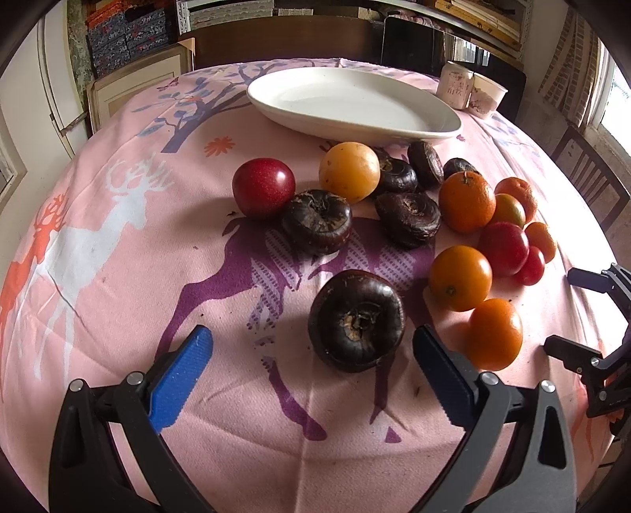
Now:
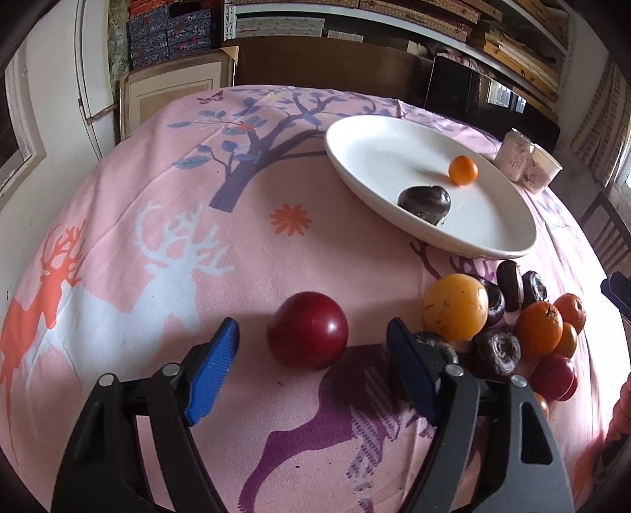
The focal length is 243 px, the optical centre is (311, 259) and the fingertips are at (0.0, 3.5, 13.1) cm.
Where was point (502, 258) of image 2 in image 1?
[412, 140]
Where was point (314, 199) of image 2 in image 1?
[239, 130]
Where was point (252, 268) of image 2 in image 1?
[186, 179]
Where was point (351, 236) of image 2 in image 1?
[266, 147]
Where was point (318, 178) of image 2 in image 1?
[246, 118]
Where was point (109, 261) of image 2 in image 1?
[86, 204]
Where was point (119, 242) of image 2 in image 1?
[94, 191]
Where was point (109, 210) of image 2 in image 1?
[87, 174]
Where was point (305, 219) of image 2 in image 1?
[230, 143]
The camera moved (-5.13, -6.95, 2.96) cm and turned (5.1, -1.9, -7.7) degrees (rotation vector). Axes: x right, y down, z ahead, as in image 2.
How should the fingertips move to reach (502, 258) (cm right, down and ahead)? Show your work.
Match in image 1: (412, 140)
Lens distortion: too large to triangulate
Depth by eye ≈ 13.8 cm
Right of the camera ≈ 14.0 cm
Down from the camera ≈ -0.1 cm
Offset = (right, down, depth) - fingertips = (14.0, -0.1, 13.8) - (0.0, 3.5, 13.1) = (14.0, -3.6, 0.7) cm
If I closed now, would that point be between the fingertips? no
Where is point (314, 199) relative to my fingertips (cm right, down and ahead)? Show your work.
Match in image 1: (239, 130)
Lens distortion: too large to triangulate
Depth by eye ≈ 20.4 cm
Right of the camera ≈ 0.2 cm
Down from the camera ≈ -5.2 cm
Offset = (right, down, depth) - fingertips = (0.2, -5.2, 20.4) - (0.0, 3.5, 13.1) = (0.2, -8.7, 7.3) cm
If I closed now, would that point be between the fingertips? no
